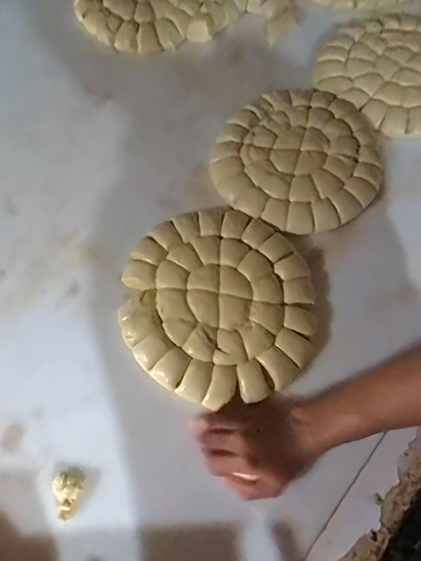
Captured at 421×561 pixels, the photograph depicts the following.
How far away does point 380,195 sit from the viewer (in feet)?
2.090

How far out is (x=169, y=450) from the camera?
497 mm

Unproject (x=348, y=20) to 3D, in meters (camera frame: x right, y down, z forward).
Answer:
(0.270, -0.512, 0.784)

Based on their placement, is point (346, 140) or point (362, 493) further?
point (346, 140)

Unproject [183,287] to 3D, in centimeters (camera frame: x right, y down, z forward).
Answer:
(-3.9, 1.0, 53.7)

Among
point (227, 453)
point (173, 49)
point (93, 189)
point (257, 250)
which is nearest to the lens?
point (227, 453)

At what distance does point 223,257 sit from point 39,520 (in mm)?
415

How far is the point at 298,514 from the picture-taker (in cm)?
46.5

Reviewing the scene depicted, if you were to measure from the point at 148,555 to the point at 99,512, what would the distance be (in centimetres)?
7.9

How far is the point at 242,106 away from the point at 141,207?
25.0 centimetres

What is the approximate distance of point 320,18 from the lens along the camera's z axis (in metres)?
0.777

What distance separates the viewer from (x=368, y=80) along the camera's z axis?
0.687 metres

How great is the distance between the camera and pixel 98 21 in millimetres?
735

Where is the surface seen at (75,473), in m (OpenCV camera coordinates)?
(-0.169, 0.242, 0.454)

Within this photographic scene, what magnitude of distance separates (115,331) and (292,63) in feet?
1.916

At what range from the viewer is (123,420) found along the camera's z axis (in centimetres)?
50.2

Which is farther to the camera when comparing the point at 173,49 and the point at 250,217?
the point at 173,49

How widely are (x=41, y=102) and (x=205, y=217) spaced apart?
35.5cm

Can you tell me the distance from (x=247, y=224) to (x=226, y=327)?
6.54 inches

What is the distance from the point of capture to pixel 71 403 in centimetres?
50.4

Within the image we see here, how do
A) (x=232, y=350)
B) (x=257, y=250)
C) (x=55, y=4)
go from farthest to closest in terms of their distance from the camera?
(x=55, y=4)
(x=257, y=250)
(x=232, y=350)

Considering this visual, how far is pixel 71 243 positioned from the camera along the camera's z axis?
0.593 meters
